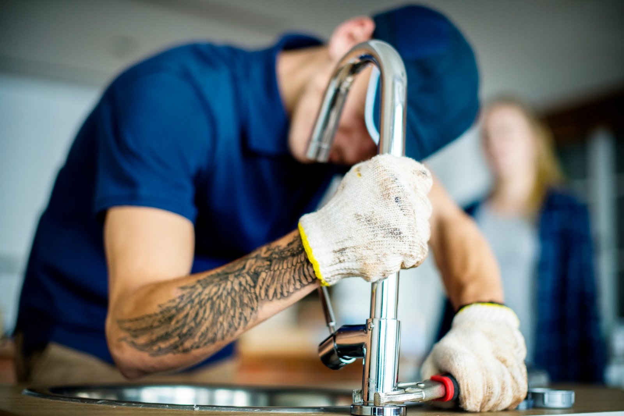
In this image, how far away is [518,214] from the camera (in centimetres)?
239

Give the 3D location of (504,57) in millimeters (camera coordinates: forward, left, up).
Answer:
(4156, -1416, 1103)

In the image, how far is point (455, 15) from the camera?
358cm

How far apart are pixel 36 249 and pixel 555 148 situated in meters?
4.73

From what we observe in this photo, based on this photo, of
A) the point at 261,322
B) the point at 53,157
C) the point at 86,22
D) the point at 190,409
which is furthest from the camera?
the point at 53,157

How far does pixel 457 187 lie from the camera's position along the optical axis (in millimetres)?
5383

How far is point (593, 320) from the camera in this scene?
7.61 feet

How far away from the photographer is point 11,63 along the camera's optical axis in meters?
4.22

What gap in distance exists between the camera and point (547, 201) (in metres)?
2.40

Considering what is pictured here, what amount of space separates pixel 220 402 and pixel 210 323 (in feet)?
0.96

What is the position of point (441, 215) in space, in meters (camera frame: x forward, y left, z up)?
(1.12, -0.26, -0.01)

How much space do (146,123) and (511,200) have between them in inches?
75.5

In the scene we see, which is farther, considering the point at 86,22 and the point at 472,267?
the point at 86,22

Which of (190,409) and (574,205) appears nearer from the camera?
(190,409)

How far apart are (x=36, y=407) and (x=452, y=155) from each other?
5.26 metres

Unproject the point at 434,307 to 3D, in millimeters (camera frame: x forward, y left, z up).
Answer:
(5105, -1108, -900)

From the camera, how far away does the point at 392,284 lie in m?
0.57

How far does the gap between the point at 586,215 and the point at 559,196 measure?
15cm

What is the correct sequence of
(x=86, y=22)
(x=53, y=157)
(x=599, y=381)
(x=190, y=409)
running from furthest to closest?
(x=53, y=157), (x=86, y=22), (x=599, y=381), (x=190, y=409)

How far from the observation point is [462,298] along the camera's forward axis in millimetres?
894

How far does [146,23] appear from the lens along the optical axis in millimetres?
3727

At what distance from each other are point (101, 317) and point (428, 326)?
451 centimetres

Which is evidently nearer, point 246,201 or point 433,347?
point 433,347
